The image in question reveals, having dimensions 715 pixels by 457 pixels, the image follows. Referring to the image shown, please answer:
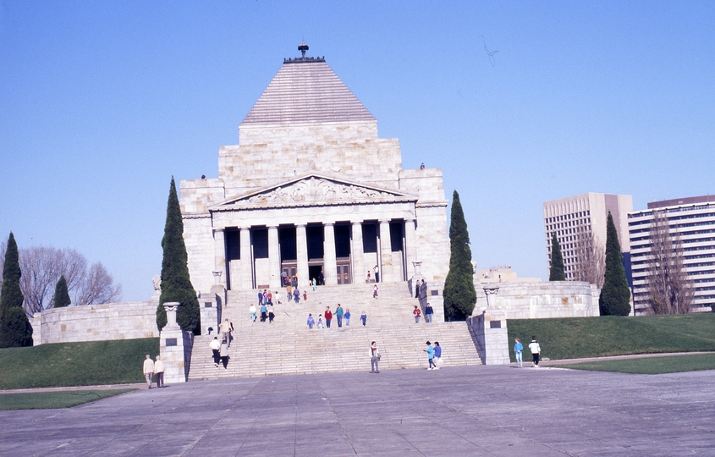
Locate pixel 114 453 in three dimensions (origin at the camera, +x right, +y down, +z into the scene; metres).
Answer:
(-4.00, 3.70, 14.30)

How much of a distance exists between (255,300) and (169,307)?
53.3ft

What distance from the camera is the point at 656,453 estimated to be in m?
11.8

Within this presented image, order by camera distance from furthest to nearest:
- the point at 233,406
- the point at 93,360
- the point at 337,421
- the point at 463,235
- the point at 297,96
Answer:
the point at 297,96 → the point at 463,235 → the point at 93,360 → the point at 233,406 → the point at 337,421

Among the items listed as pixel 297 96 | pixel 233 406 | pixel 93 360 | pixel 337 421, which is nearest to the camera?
pixel 337 421

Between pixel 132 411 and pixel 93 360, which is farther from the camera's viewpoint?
pixel 93 360

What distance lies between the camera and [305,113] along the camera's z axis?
7281 cm

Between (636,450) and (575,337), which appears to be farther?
(575,337)

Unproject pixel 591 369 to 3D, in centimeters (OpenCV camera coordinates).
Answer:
(804, 485, 2988)

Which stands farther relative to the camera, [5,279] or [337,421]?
[5,279]

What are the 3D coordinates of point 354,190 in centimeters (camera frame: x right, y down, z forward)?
(-19, -278, 6400)

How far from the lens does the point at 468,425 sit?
15.7 m

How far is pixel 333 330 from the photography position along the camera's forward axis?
45500mm

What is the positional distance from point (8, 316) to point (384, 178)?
29.8 m

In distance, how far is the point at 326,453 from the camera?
522 inches

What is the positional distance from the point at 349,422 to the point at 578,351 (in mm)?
28581

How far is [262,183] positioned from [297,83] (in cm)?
1178

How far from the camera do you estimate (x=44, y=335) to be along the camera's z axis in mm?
56375

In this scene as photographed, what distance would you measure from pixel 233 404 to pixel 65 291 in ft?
168

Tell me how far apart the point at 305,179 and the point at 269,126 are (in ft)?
32.6

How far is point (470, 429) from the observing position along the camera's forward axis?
15.1m

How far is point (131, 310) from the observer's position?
5438 cm

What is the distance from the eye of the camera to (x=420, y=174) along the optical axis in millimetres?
68125
